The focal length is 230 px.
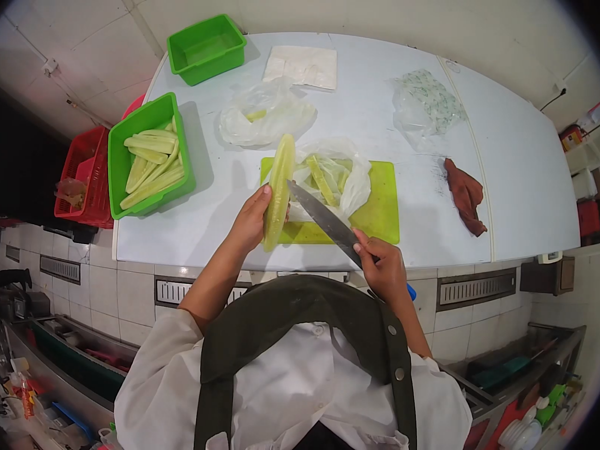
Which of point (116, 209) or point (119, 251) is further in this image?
point (119, 251)

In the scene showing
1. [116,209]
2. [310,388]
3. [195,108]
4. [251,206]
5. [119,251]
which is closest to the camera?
[310,388]

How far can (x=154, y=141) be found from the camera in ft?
1.65

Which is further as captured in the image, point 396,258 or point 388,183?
point 388,183

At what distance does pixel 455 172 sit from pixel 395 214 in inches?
9.05

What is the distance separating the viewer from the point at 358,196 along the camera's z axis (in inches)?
19.03

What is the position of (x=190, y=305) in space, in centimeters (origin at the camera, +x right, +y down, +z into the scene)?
(-18.1, 13.5, 33.8)

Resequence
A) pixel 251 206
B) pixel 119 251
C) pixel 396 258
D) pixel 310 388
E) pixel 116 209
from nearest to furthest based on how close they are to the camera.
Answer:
pixel 310 388 < pixel 396 258 < pixel 251 206 < pixel 116 209 < pixel 119 251

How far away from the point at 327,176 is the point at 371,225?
0.495 feet

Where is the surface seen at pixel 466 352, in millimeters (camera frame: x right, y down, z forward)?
(1450, 1075, 1361)

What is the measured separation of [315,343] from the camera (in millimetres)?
214

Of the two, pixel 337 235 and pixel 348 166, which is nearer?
pixel 337 235

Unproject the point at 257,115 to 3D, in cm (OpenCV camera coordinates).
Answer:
(-11.1, -29.3, 56.1)

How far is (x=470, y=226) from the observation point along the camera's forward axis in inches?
20.20

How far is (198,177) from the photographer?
0.53m

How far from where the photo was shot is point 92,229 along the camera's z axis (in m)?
1.37

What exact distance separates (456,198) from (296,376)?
0.60 metres

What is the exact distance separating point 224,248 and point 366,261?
225 mm

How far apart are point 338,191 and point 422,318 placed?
4.520 ft

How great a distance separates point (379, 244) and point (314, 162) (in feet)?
0.87

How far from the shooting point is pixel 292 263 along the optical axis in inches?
20.06

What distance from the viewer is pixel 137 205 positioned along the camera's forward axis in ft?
1.39

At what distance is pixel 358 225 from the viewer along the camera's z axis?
515 mm
